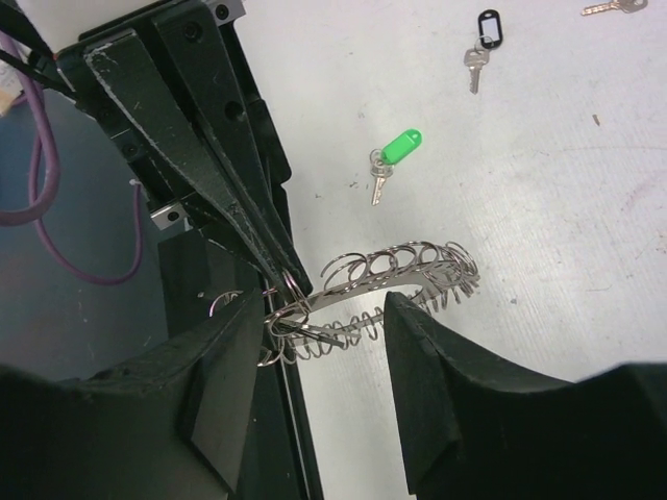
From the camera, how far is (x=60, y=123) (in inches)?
26.08

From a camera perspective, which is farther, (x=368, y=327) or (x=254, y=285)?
(x=254, y=285)

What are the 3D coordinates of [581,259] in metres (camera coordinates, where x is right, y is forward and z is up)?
(0.219, 0.357, -0.010)

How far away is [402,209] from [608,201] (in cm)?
18.3

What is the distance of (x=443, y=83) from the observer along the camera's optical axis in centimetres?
43.9

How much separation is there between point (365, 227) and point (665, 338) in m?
0.273

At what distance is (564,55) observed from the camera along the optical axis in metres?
0.400

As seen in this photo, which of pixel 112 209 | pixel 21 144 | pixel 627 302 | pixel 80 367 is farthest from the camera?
pixel 21 144

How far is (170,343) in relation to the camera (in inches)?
3.71

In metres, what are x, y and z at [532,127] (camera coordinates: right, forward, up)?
(0.195, 0.397, 0.118)

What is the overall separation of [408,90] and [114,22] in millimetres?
351

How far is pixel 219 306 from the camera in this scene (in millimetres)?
477

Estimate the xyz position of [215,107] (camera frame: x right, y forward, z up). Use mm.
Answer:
(-47, 166, 57)

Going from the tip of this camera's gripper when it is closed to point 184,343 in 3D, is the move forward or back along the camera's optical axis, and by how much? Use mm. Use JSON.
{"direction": "back", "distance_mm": 56}

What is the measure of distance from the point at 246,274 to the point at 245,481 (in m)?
0.220

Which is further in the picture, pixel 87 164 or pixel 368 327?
pixel 87 164

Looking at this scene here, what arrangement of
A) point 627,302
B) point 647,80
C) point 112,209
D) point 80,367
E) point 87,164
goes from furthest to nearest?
point 87,164 → point 112,209 → point 80,367 → point 647,80 → point 627,302

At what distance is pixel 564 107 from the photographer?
389mm

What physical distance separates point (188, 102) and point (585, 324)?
35.0 cm

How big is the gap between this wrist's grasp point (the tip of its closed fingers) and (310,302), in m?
0.035

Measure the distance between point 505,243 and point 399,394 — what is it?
303 mm

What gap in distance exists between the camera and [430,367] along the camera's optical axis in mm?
83

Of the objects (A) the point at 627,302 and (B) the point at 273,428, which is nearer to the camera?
(A) the point at 627,302

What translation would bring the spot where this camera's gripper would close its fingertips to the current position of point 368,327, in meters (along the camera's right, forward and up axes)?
(0.040, 0.263, -0.060)

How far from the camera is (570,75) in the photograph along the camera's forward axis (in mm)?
394

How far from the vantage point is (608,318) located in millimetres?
340

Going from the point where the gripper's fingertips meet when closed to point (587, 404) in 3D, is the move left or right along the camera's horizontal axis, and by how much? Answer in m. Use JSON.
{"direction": "right", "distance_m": 0.028}
